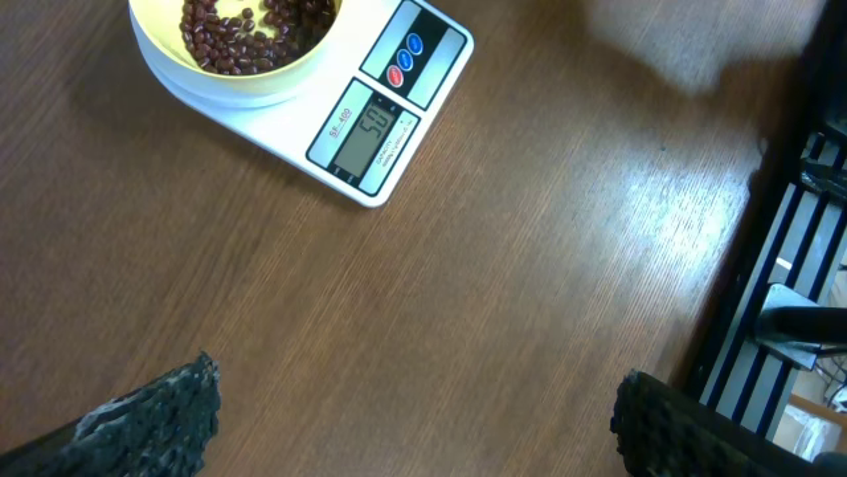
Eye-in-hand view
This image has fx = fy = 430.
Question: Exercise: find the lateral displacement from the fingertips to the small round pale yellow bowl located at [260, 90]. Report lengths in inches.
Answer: Left: 4.0 in.

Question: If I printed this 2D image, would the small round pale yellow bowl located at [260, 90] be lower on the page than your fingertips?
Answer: No.

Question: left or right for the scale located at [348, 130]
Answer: Left.

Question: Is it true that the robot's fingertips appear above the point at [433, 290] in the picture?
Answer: No.

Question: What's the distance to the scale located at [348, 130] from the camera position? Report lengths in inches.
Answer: 11.7 in.

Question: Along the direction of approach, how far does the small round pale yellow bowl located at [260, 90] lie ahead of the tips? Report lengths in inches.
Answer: 8.2 in.

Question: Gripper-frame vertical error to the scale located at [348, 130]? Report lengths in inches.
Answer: Up: 0.4 in.

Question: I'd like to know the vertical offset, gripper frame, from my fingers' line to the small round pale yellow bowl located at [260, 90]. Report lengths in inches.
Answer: Up: 1.5 in.

